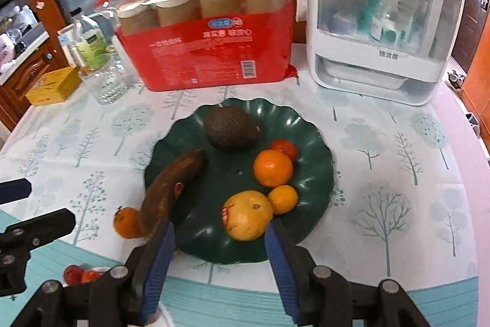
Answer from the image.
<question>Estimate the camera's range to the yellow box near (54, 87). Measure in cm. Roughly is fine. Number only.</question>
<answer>51</answer>
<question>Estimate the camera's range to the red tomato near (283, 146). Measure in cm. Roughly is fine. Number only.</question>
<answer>30</answer>
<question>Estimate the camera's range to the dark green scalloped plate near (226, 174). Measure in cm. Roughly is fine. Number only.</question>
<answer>32</answer>
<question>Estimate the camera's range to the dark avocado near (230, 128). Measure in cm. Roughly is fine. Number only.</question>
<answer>31</answer>
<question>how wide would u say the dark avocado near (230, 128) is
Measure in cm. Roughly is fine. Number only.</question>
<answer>7</answer>
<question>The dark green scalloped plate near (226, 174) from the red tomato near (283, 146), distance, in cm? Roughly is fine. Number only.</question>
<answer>8</answer>
